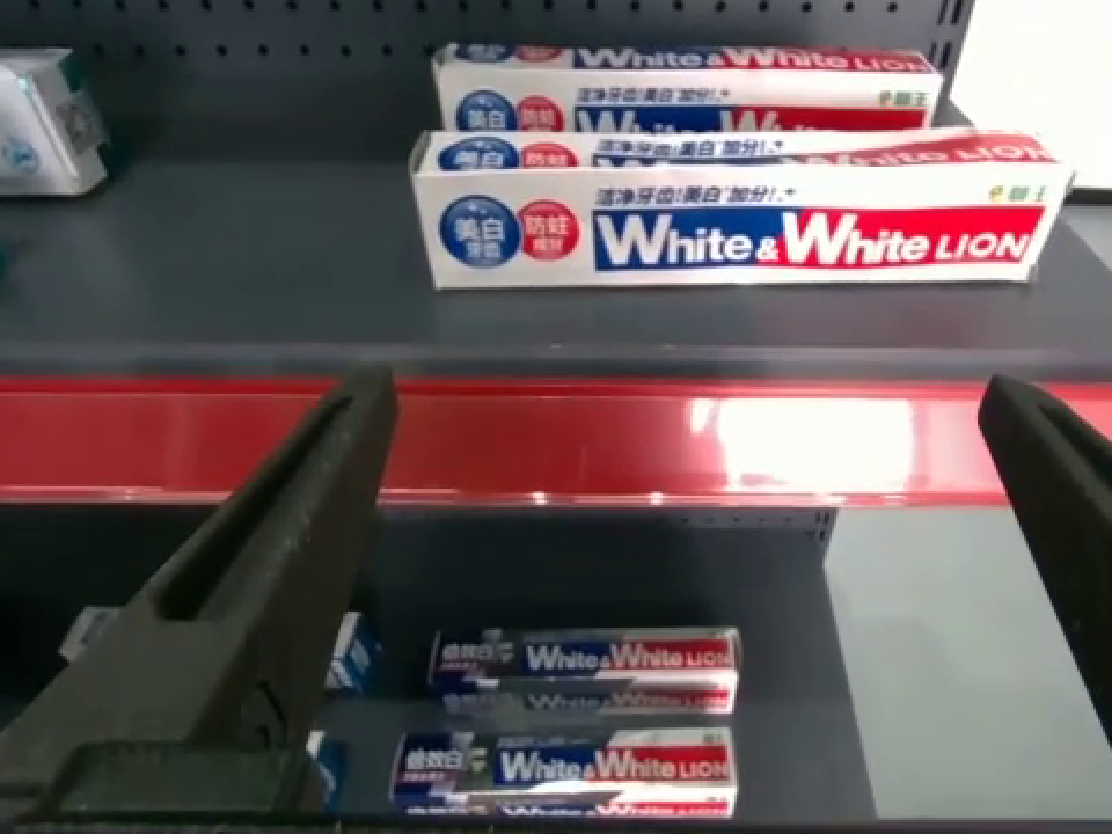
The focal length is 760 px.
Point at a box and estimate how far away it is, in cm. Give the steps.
Position in the image: (513, 89)
Edge pixels: (439, 88), (939, 88)
Span in the image = 939 - 439 = 500 px
Real span ≈ 20.9 cm
Depth = focal length * real span / span in the image = 760 * 20.9 / 500 = 31.8 cm
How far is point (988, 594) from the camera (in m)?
1.215
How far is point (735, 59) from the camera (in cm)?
31.7
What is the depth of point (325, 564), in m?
0.094
